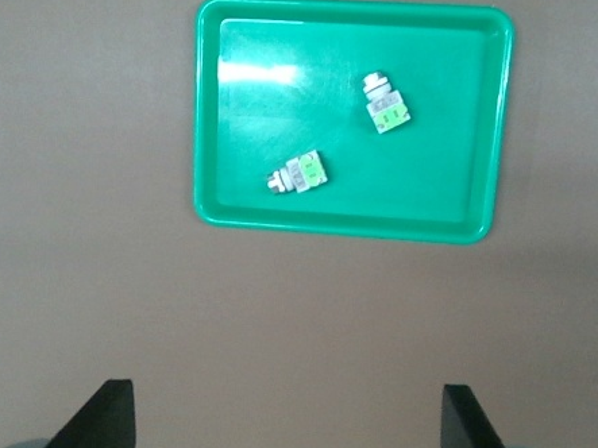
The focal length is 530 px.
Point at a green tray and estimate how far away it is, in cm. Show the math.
Pixel: (282, 62)
Opposite edges: (196, 113), (502, 126)
Size in the image = sqrt((502 - 196)**2 + (126 - 113)**2) = 306 px
Actual size ~ 33.7 cm
Depth = focal length * actual size / size in the image = 530 * 33.7 / 306 = 58.4 cm
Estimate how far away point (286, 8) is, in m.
0.561
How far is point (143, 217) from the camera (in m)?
0.637
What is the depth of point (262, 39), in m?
0.583
